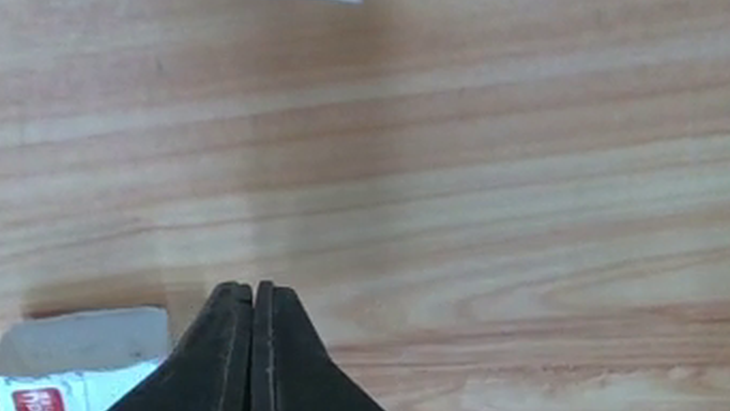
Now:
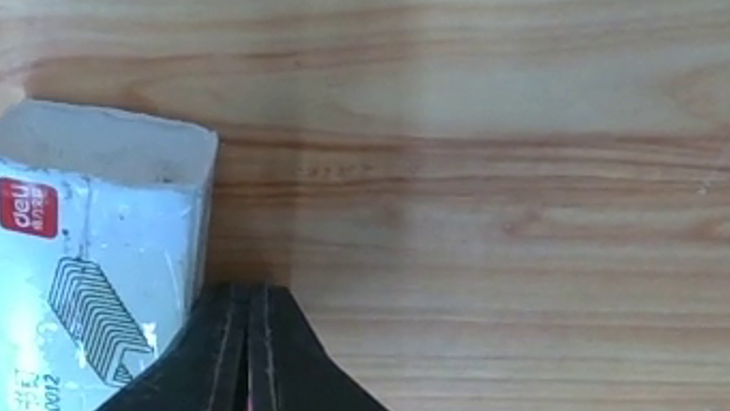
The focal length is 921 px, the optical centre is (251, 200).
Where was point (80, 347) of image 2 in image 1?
out of view
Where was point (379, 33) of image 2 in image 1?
[118, 292]
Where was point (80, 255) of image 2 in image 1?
out of view
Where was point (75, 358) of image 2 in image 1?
out of view
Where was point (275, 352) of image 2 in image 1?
on the gripper
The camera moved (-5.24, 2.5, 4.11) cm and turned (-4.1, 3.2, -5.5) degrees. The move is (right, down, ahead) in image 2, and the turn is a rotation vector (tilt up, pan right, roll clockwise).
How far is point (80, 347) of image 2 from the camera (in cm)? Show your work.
In image 1: out of view, so can't triangulate
Depth by eye ≈ 13.3 cm
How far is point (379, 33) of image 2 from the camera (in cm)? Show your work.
In image 1: (118, 292)
Lens distortion: small
Corrected for the turn = (118, 292) rotated by (4.1, -3.2, 5.5) degrees = (61, 211)
Shift in x = 61 − 379 = -318 px
Pixels from centre = 61 − 251 = -190 px
Depth = (focal length × move right − pixels from centre × move ahead) ÷ shift = (921 × (-5.24) − (-190) × 4.11) ÷ (-318) = (-4826.04 − (-780.9)) ÷ (-318) = -4045.14 ÷ (-318) = 12.7 cm
